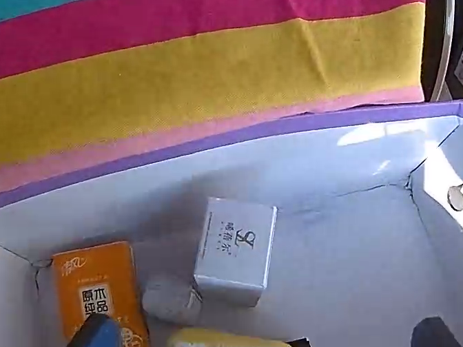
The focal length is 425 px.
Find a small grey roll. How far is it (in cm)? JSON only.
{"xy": [169, 298], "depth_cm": 22.7}
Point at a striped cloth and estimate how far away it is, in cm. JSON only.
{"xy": [135, 1], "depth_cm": 18.3}
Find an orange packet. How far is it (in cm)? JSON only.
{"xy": [99, 292], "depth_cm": 23.9}
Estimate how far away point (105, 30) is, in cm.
17.5
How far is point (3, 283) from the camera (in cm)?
21.8
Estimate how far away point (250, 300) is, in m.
0.24
